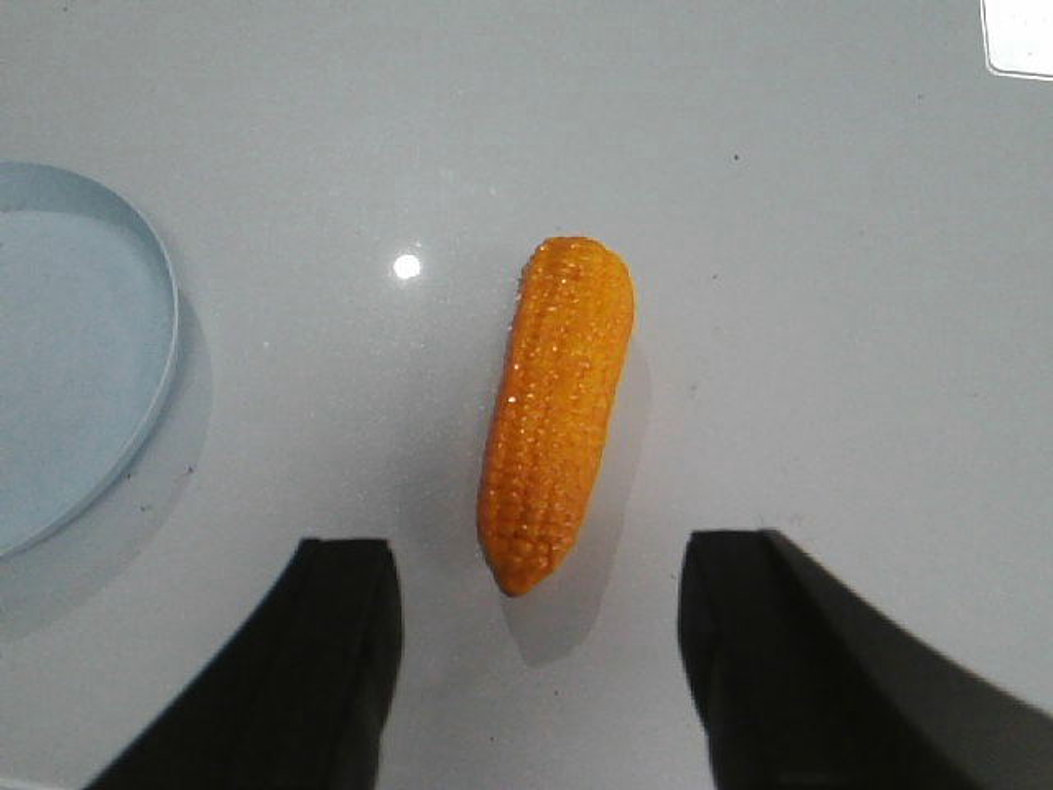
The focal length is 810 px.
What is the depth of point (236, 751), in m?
0.07
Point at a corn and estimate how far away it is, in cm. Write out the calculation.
Pixel: (571, 325)
Edges: (515, 594), (590, 238)
Span in the image = sqrt((590 - 515)**2 + (594 - 238)**2) = 364 px
Actual span ~ 13.3 cm
Distance = focal length * actual span / span in the image = 810 * 13.3 / 364 = 29.6 cm
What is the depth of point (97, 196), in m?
0.36
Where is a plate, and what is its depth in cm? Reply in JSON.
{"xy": [89, 297], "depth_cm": 35.0}
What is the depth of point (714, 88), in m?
0.39
